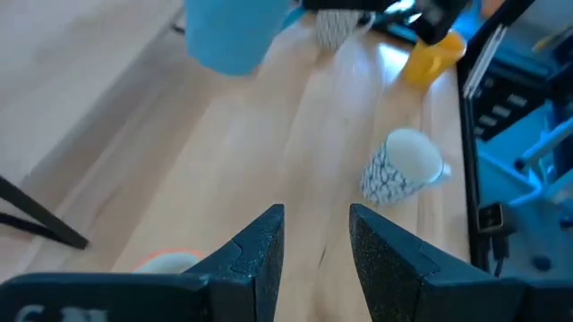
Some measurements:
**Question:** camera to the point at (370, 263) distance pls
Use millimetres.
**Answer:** around 85 mm

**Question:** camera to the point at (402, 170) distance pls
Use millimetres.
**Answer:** around 374 mm

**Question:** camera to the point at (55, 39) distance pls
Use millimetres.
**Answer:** around 288 mm

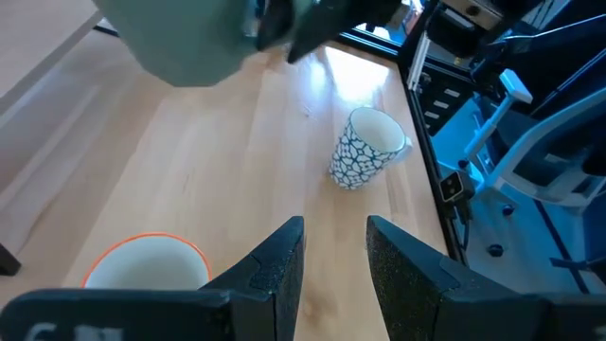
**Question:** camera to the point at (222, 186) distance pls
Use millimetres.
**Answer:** around 410 mm

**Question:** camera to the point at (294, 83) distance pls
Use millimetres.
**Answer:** around 604 mm

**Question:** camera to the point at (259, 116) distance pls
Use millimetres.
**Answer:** around 516 mm

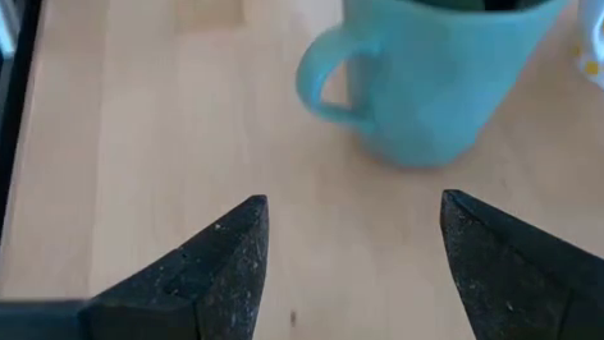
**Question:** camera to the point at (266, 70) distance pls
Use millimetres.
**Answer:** around 261 mm

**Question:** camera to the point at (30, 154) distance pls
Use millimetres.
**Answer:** around 239 mm

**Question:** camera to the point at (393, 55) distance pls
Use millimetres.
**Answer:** around 159 mm

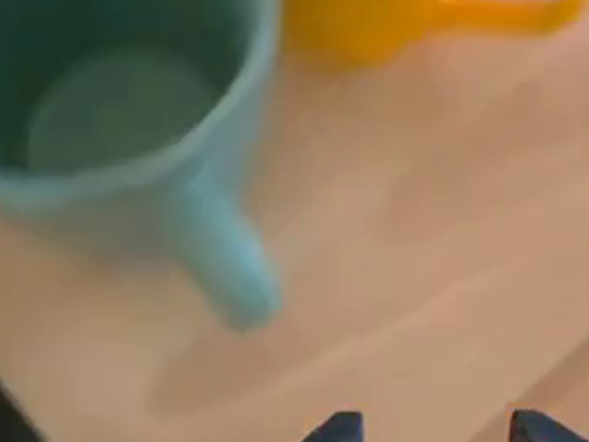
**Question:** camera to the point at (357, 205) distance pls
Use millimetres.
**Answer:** around 248 mm

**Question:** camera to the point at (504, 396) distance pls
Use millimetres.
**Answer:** around 232 mm

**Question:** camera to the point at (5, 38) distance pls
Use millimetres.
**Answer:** around 216 mm

